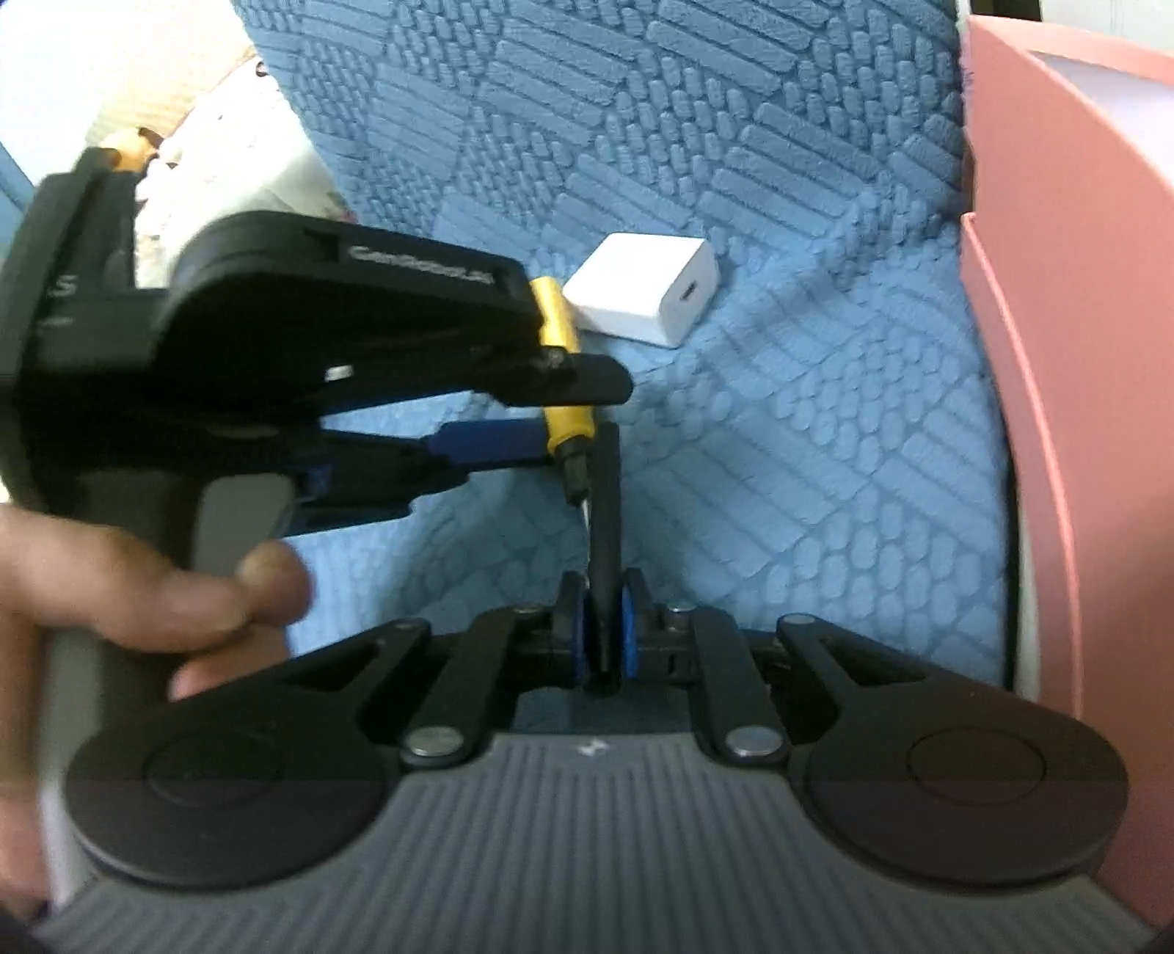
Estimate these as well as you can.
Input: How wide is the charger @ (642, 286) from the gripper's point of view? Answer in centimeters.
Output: Close to 6.2 cm.
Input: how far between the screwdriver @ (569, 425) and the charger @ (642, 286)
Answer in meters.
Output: Straight line: 0.071 m.
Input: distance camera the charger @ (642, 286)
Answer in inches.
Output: Looks like 8.7 in.
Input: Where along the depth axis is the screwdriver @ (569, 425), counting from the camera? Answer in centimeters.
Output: Roughly 19.8 cm from the viewpoint.
